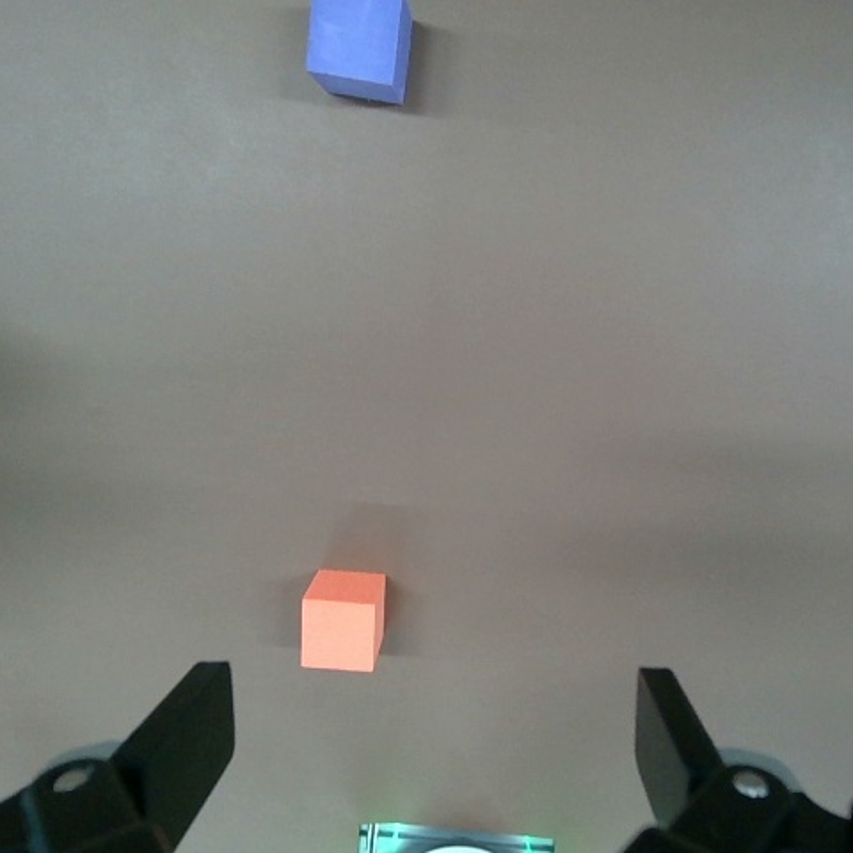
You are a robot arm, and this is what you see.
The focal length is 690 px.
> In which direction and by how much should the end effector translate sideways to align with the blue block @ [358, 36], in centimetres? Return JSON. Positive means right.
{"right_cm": -7.1}
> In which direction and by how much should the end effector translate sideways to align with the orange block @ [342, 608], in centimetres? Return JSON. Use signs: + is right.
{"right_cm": -10.4}
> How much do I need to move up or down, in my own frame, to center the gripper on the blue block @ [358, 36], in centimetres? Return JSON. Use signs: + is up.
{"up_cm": 28.6}
